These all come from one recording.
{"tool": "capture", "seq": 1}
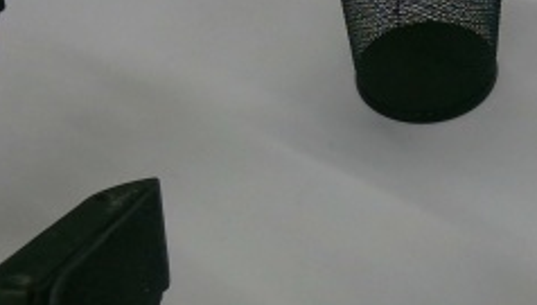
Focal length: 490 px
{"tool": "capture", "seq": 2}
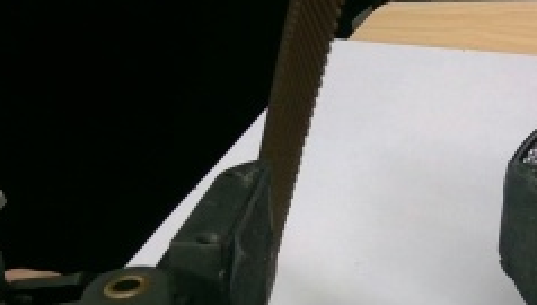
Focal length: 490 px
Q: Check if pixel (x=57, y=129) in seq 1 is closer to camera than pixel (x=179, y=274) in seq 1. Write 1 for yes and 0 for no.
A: 0
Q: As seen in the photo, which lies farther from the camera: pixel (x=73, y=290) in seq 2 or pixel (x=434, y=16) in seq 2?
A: pixel (x=434, y=16) in seq 2
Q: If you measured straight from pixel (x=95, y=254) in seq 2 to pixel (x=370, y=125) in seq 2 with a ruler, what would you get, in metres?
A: 1.02
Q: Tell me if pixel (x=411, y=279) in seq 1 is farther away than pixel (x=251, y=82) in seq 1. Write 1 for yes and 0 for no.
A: 0
